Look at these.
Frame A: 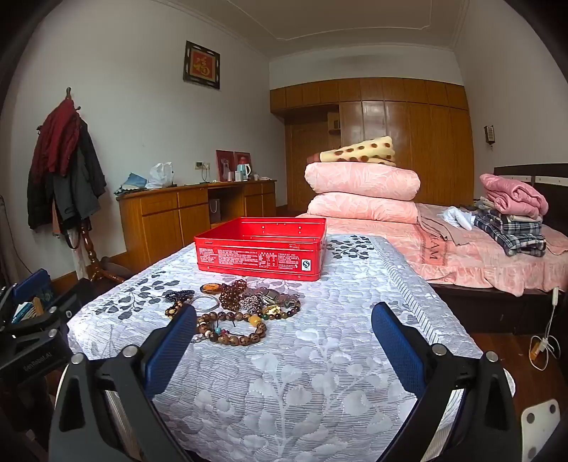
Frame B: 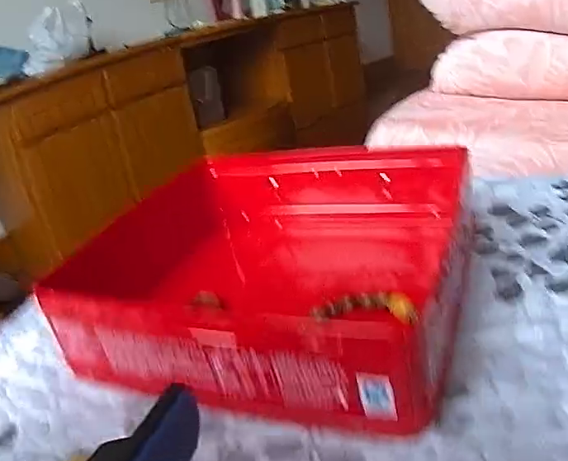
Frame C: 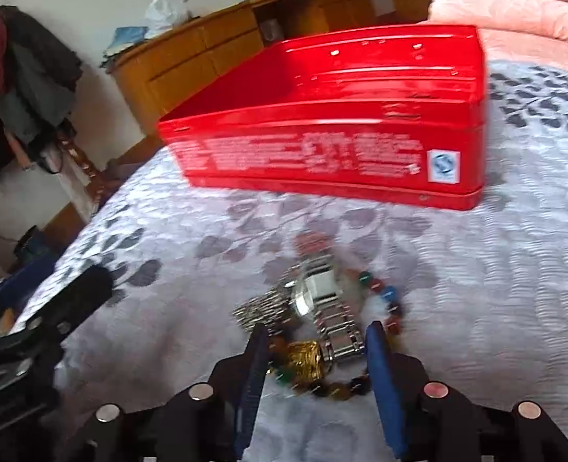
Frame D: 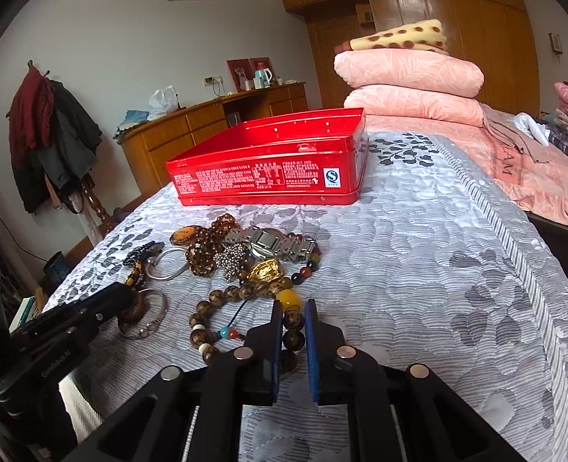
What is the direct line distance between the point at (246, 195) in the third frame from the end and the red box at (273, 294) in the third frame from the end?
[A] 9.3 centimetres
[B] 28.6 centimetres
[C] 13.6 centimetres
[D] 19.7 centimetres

[C] 13.6 centimetres

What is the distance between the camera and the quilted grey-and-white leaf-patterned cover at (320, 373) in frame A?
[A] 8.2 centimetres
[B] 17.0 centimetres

[B] 17.0 centimetres

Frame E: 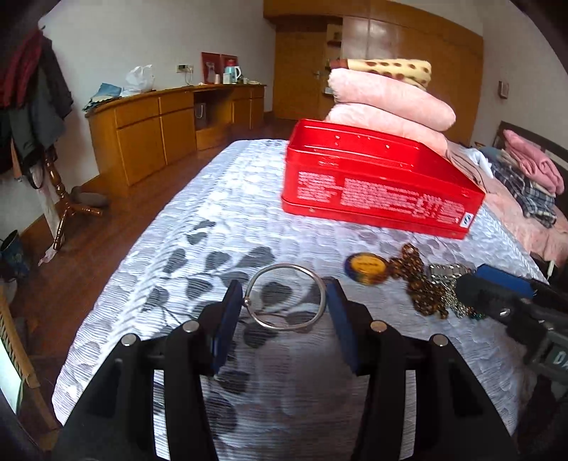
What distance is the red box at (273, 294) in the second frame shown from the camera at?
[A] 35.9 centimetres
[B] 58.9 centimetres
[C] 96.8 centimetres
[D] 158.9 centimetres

[A] 35.9 centimetres

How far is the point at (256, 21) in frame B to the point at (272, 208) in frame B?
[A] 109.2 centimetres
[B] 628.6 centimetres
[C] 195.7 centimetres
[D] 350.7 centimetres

[C] 195.7 centimetres

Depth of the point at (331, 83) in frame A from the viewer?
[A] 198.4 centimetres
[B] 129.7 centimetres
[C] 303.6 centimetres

[C] 303.6 centimetres

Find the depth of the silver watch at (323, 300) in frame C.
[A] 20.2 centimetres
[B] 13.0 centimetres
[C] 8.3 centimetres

[B] 13.0 centimetres

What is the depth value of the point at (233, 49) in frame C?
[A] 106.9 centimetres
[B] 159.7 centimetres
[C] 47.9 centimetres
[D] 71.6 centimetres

[B] 159.7 centimetres

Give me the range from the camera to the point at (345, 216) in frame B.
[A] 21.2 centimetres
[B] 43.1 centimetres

[B] 43.1 centimetres

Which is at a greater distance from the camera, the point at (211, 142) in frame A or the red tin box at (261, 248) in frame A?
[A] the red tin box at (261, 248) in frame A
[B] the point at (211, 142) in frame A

[B] the point at (211, 142) in frame A

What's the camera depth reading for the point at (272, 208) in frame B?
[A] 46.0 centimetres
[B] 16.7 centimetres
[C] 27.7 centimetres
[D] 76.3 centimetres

[A] 46.0 centimetres

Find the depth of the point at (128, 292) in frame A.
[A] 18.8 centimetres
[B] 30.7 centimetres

[B] 30.7 centimetres

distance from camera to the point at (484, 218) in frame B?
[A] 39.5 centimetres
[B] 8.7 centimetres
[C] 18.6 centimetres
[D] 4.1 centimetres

[A] 39.5 centimetres

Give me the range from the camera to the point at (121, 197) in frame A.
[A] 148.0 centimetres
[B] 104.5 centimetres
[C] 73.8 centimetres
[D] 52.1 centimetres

[A] 148.0 centimetres

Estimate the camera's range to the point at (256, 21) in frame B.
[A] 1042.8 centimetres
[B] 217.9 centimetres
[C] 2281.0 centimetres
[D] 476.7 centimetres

[B] 217.9 centimetres

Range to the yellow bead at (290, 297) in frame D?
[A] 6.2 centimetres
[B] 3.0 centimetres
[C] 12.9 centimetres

[C] 12.9 centimetres

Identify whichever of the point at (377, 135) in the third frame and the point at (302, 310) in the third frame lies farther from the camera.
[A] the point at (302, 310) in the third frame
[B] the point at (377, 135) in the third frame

[B] the point at (377, 135) in the third frame

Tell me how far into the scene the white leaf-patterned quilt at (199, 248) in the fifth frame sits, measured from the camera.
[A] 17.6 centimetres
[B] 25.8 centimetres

[A] 17.6 centimetres

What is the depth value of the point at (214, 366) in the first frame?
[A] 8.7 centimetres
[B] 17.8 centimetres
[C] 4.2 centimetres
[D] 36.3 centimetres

[B] 17.8 centimetres

